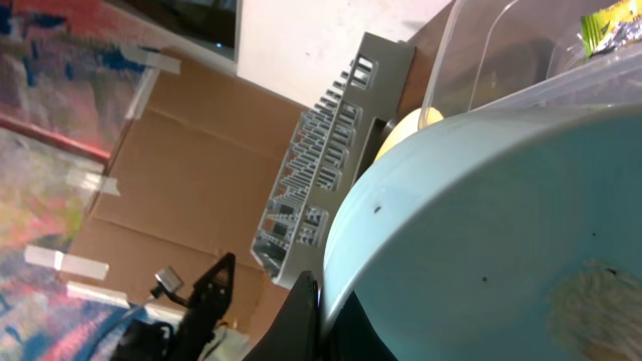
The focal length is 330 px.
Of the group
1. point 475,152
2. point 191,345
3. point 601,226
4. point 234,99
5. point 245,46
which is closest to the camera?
point 475,152

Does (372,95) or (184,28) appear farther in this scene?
(184,28)

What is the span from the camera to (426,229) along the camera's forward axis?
128 millimetres

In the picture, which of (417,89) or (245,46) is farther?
(245,46)

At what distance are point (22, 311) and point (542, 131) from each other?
1331mm

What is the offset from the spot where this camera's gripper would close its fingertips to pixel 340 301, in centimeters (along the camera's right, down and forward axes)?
(0.5, -0.9, -2.7)

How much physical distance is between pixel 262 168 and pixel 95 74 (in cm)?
60.1

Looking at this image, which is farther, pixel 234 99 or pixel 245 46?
pixel 234 99

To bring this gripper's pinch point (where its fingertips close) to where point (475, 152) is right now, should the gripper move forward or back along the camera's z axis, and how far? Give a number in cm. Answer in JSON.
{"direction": "back", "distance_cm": 2.8}

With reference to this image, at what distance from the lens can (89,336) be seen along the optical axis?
986mm

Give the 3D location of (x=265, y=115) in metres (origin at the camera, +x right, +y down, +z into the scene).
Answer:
(-0.186, -0.223, 1.149)

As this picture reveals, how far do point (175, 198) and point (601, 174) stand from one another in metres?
1.109

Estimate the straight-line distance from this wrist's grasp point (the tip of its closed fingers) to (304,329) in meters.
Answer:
0.031

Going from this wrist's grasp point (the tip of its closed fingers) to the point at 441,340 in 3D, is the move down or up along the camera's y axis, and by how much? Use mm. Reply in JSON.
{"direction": "down", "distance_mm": 38}

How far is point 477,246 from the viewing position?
13.5 cm

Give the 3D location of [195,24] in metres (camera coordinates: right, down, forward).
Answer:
(-0.388, -0.488, 1.021)

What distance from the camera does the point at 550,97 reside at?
15.0 cm

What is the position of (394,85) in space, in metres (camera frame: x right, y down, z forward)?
(0.137, -0.167, 0.580)

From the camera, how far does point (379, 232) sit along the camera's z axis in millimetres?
73

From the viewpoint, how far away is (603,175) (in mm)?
112

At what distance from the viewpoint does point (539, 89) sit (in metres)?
0.146

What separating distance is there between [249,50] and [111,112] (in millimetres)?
493

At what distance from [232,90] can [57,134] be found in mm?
547

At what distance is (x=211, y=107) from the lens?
1.105m

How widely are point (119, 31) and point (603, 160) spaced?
1.283 metres

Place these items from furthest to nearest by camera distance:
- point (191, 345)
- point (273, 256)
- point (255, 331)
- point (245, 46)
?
point (255, 331) > point (245, 46) > point (273, 256) > point (191, 345)

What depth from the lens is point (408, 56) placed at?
594 millimetres
